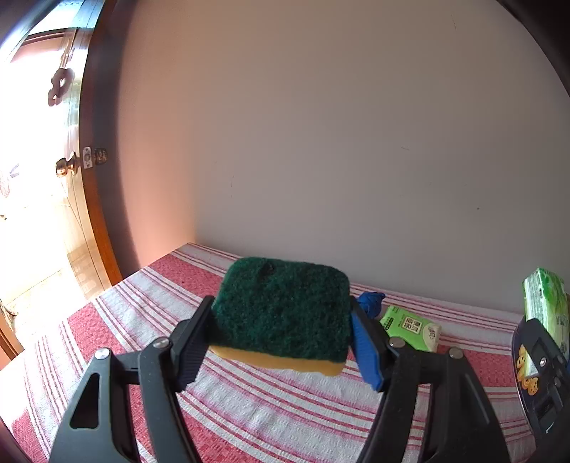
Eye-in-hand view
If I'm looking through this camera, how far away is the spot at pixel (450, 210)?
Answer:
210 millimetres
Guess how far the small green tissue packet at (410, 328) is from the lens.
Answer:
175 millimetres
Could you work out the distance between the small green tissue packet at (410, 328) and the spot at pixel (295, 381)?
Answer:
120 millimetres
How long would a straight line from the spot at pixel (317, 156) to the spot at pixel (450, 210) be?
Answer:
187 millimetres
